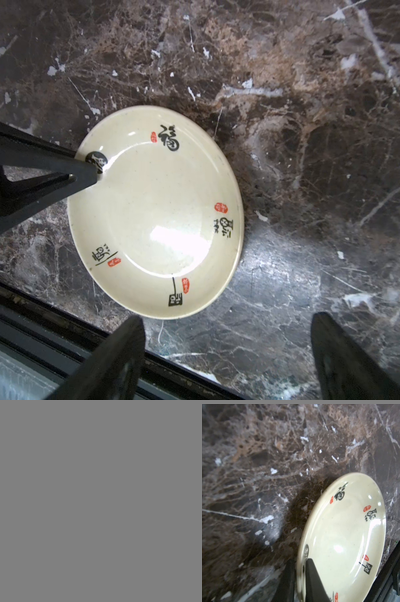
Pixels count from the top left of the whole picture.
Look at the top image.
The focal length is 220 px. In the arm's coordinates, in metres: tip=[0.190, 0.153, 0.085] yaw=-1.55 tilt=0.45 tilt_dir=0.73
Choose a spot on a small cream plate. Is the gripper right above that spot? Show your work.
Small cream plate: at (156, 214)
Going straight down, the gripper lands at: (257, 257)
Error right in the image ≈ -0.081 m
Error up in the image ≈ 0.027 m
Image right, in the arm's axes = (cos(yaw), sin(yaw)) = (cos(-1.55), sin(-1.55)) = (0.021, -1.000)
Image up, in the arm's axes = (-sin(yaw), cos(yaw)) = (1.000, 0.021)
Move = error right × image right + error up × image up = -0.081 × (0.021, -1.000) + 0.027 × (1.000, 0.021) = (0.025, 0.082) m
Target = tip + move = (0.190, 0.153) + (0.025, 0.082) = (0.215, 0.235) m
Length of the move = √(0.025² + 0.082²) = 0.086 m
Lined up (within 0.02 m)? 0.086 ≥ 0.02, so no
